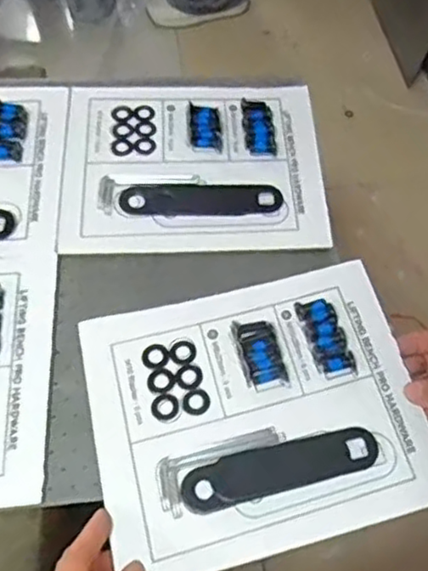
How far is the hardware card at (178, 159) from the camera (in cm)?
60.4
